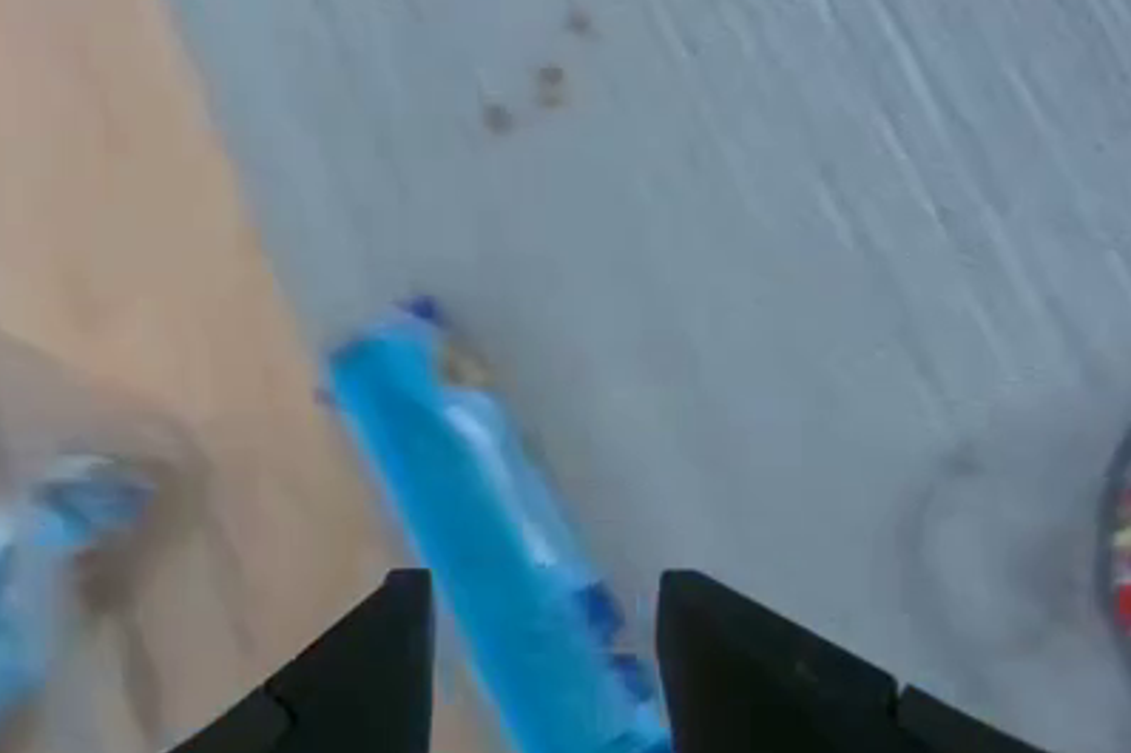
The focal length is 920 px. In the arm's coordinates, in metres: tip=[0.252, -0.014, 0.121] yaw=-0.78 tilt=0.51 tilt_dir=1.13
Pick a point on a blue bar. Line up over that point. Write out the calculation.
Blue bar: at (498, 546)
Going straight down, the gripper lands at: (590, 578)
Gap right in the image ≈ -0.021 m
Gap up in the image ≈ 0.007 m
Image right, in the arm's axes = (cos(yaw), sin(yaw)) = (cos(-0.78), sin(-0.78)) = (0.711, -0.703)
Image up, in the arm's axes = (-sin(yaw), cos(yaw)) = (0.703, 0.711)
Move = gap right × image right + gap up × image up = -0.021 × (0.711, -0.703) + 0.007 × (0.703, 0.711) = (-0.010, 0.020) m
Target = tip + move = (0.252, -0.014) + (-0.010, 0.020) = (0.242, 0.006) m
Distance to move = √((-0.010)² + 0.020²) = 0.022 m
Lined up to begin with (within 0.02 m)? 0.022 ≥ 0.02, so no
